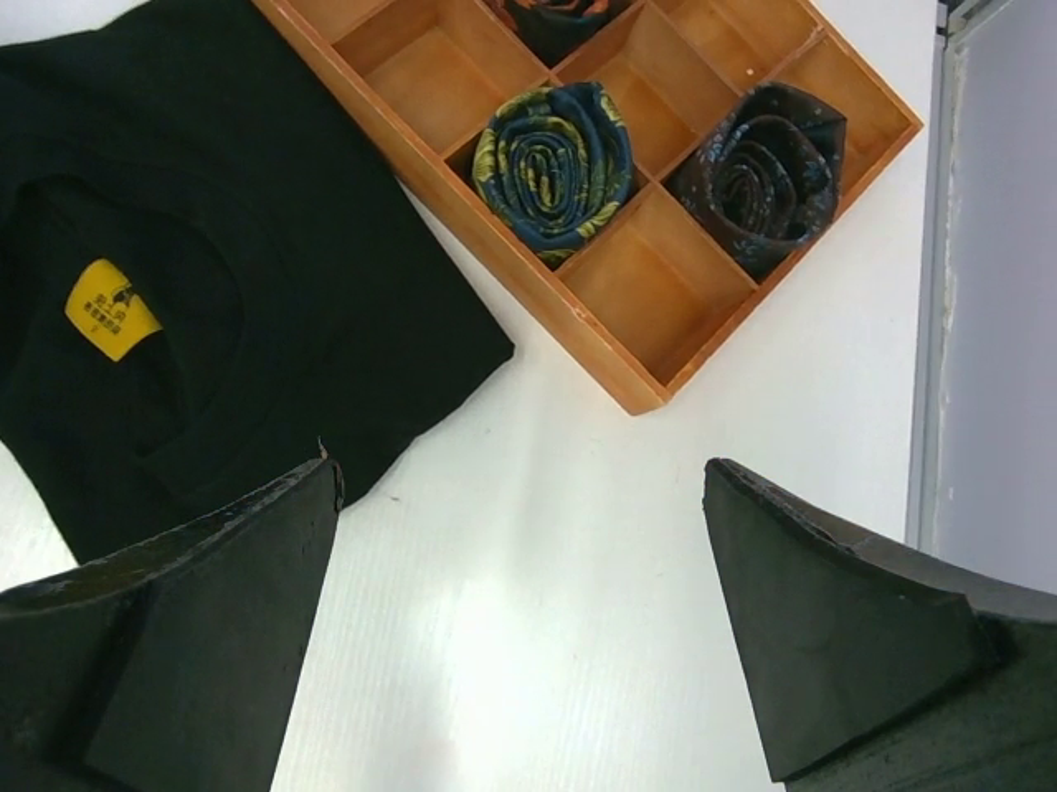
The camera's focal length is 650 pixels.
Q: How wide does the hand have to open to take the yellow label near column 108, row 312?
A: Probably around 3.0 cm.
